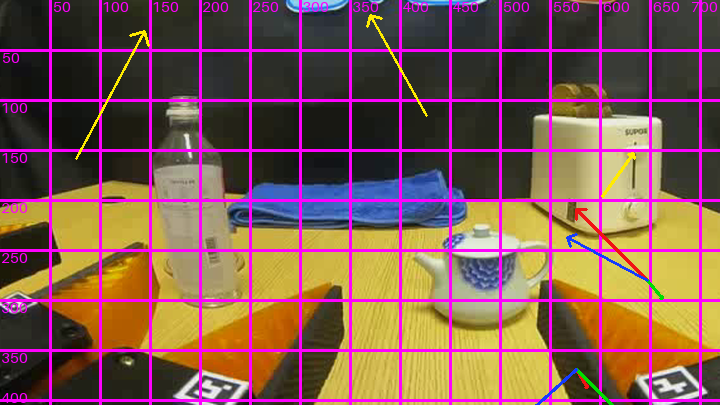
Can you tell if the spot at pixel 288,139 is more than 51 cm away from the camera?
yes
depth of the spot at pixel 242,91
67.9 cm
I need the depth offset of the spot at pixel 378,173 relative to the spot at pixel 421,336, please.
40.0 cm
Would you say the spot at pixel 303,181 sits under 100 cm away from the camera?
yes
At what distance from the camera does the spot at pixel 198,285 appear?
32.8 cm
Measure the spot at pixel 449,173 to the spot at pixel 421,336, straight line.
43.6 cm
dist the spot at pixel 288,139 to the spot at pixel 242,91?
12.8 cm
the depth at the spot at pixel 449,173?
68.6 cm
